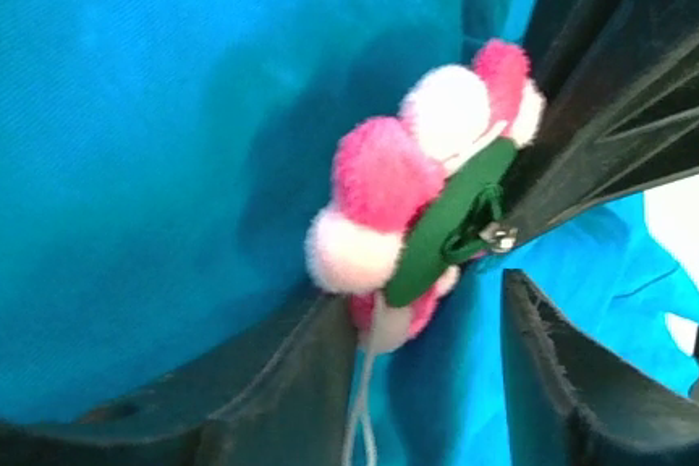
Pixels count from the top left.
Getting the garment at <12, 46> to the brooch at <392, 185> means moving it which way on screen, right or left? right
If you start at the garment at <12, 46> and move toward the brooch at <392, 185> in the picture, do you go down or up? down
